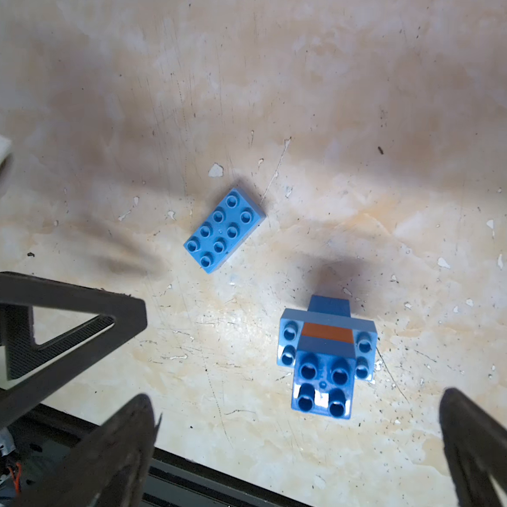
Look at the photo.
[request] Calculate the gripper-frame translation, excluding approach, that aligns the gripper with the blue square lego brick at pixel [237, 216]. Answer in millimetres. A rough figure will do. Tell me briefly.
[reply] 48 mm to the left and 2 mm up, roughly.
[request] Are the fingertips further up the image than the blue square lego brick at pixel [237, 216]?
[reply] No.
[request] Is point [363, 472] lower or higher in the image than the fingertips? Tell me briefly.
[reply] Point [363, 472] is lower in the image.
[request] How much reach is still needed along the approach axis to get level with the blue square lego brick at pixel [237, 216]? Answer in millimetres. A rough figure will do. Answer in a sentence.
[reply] That'd be 152 mm.
